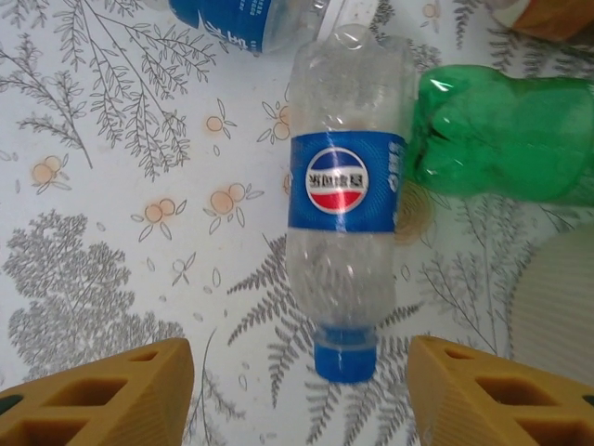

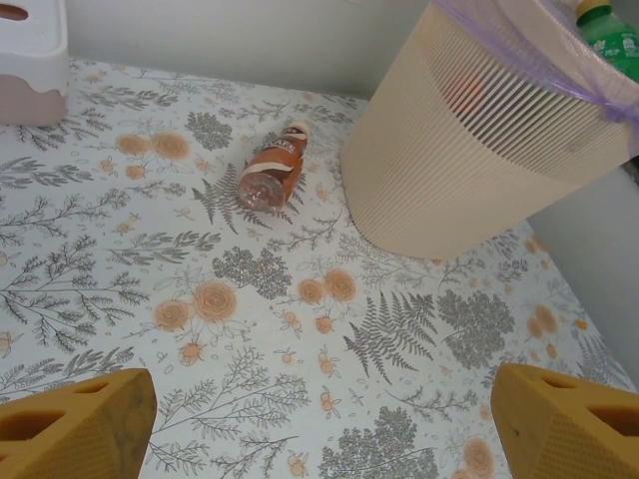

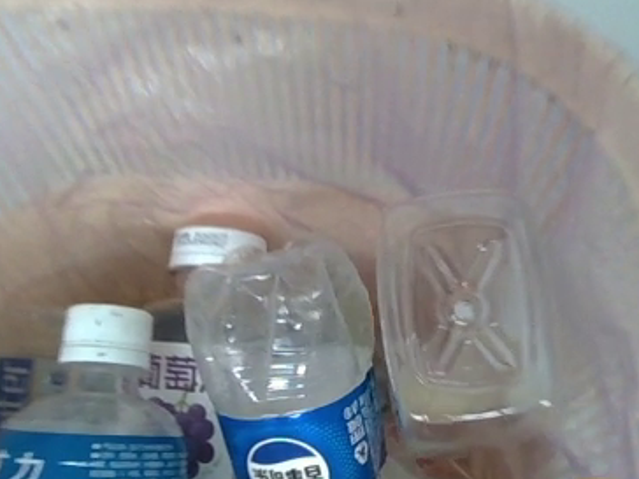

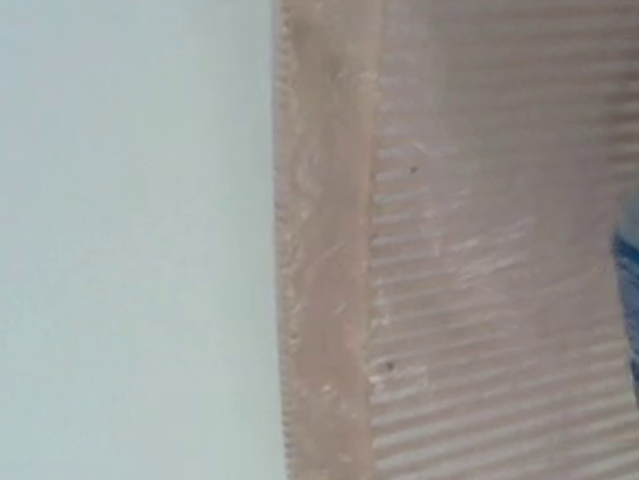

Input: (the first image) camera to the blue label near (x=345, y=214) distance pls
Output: 0.149 m.
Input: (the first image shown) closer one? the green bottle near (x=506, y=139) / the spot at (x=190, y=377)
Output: The spot at (x=190, y=377).
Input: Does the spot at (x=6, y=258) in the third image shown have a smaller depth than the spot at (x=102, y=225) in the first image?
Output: No.
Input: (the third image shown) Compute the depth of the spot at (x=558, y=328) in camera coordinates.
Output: 0.193 m.
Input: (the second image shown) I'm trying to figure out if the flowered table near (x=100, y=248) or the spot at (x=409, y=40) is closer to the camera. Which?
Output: The flowered table near (x=100, y=248).
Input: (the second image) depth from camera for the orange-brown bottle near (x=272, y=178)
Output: 0.408 m.
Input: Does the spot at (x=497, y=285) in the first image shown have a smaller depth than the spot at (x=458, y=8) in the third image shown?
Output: No.
